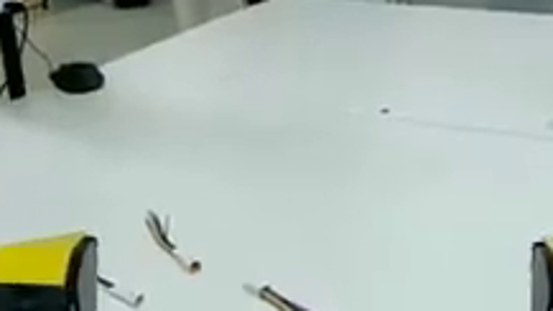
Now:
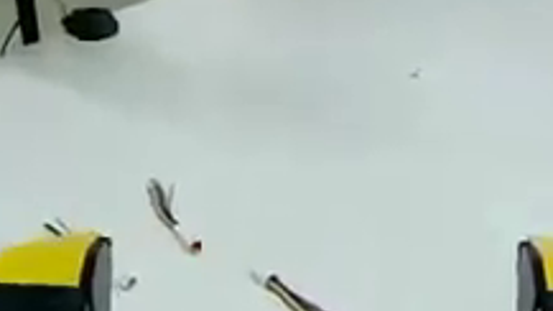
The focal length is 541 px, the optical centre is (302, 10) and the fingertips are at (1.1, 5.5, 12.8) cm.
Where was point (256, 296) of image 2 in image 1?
[251, 305]
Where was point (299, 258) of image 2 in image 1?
[289, 267]
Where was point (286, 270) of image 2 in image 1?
[276, 281]
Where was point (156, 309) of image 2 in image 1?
out of view
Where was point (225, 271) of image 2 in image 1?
[222, 285]
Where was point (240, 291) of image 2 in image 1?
[237, 302]
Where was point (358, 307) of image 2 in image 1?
[345, 306]
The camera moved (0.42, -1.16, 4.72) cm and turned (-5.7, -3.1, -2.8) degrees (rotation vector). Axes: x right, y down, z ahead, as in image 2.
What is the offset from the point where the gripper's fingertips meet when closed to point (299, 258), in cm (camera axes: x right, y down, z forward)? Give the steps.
In image 1: (289, 267)
Lens distortion: too large to triangulate
Depth ≈ 33.8 cm
Right of the camera ≈ -0.2 cm
Down from the camera ≈ 16.7 cm
From the fingertips = (right, down, depth) - fingertips = (-0.2, 16.7, 33.8) - (1.1, 5.5, 12.8) = (-1.3, 11.2, 21.0) cm
Would closing now pinch that exact spot? no
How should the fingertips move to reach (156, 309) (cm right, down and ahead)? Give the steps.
In image 1: out of view, so can't triangulate
Depth ≈ 28.8 cm
Right of the camera ≈ -9.0 cm
Down from the camera ≈ 18.4 cm
From the fingertips = (right, down, depth) - fingertips = (-9.0, 18.4, 28.8) - (1.1, 5.5, 12.8) = (-10.1, 12.9, 16.0) cm
Would closing now pinch that exact spot? no
